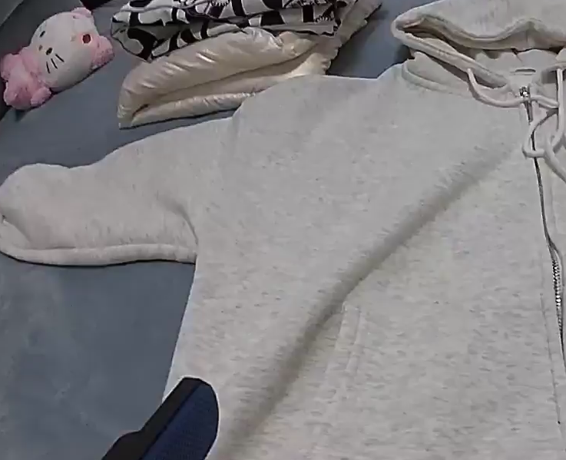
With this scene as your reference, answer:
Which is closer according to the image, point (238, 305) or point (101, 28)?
point (238, 305)

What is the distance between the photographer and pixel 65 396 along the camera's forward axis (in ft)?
1.09

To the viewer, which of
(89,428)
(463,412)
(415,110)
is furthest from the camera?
(415,110)

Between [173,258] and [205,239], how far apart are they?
0.04m

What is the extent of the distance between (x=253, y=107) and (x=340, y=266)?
248mm

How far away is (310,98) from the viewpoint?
1.629 ft

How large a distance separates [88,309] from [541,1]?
64.5 cm

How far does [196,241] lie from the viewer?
15.49 inches

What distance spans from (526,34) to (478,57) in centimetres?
7.0

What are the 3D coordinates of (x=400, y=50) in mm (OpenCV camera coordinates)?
(144, -238, 580)

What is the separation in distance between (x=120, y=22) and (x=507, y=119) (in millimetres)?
467

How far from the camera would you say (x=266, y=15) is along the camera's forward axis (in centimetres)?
50.3

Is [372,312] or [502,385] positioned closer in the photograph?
[502,385]

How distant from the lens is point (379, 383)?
26.2 centimetres

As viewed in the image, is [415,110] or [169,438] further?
[415,110]

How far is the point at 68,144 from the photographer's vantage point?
639 mm

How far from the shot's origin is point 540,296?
0.27 meters

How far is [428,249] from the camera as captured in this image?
1.102 ft

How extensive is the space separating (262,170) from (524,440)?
1.069 ft

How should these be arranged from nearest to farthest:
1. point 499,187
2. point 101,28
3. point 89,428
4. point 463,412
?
point 463,412 → point 89,428 → point 499,187 → point 101,28

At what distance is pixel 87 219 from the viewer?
0.45 meters

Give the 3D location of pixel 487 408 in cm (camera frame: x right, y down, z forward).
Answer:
(10.9, 10.0, 23.0)

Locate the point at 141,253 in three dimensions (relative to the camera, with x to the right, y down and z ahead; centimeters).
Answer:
(-12.9, 1.9, 41.7)
